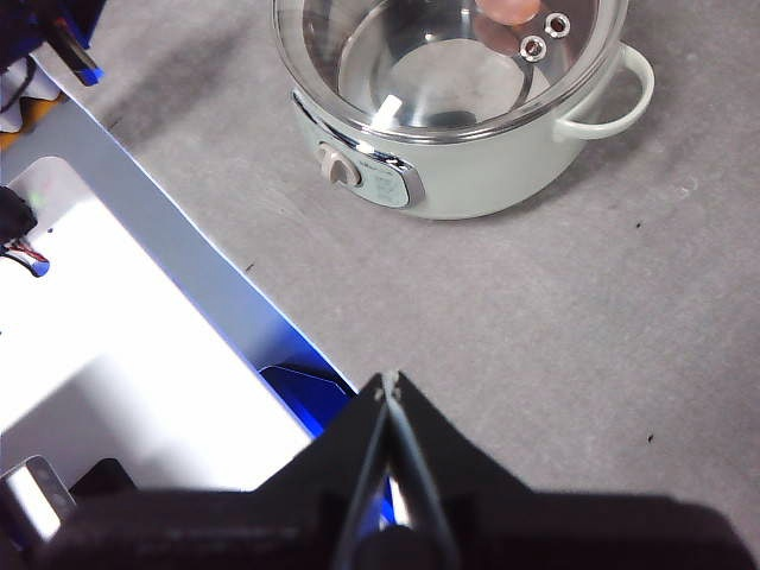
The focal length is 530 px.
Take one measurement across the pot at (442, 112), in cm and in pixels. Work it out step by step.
Actual span ≈ 23.1 cm
Opposite edges: (296, 109), (645, 109)
Apparent span = 645 - 296 = 349 px
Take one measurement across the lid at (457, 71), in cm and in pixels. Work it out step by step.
Actual span ≈ 19.6 cm
Opposite edges: (291, 71), (593, 71)
Apparent span = 593 - 291 = 302 px
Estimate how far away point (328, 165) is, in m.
0.381
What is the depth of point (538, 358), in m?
0.416
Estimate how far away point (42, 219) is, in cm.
52.1
